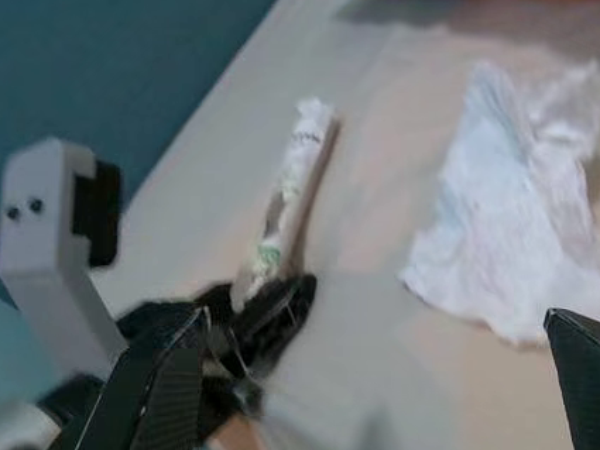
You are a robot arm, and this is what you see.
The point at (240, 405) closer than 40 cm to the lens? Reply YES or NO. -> YES
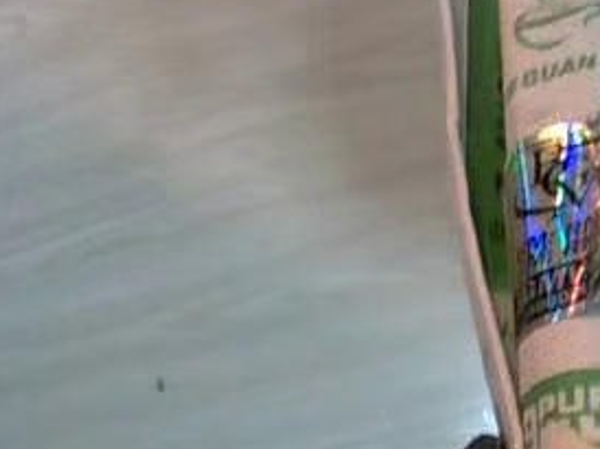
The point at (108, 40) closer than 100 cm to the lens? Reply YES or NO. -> YES
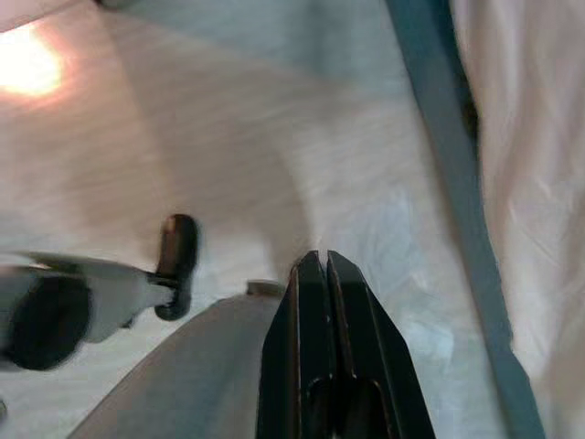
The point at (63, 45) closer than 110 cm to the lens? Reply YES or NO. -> YES
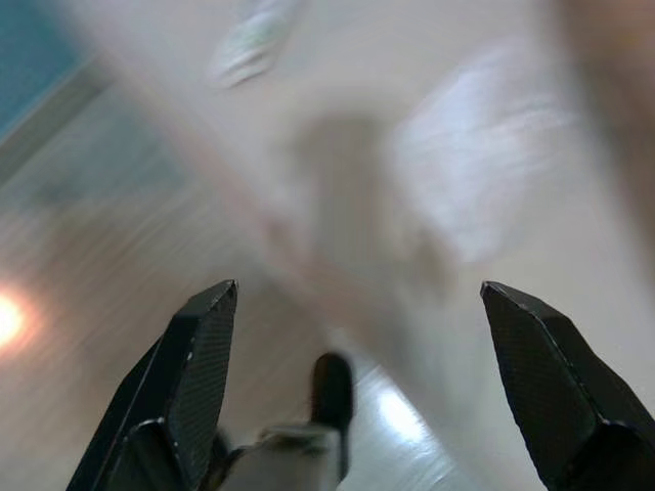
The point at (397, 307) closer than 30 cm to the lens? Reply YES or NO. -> YES
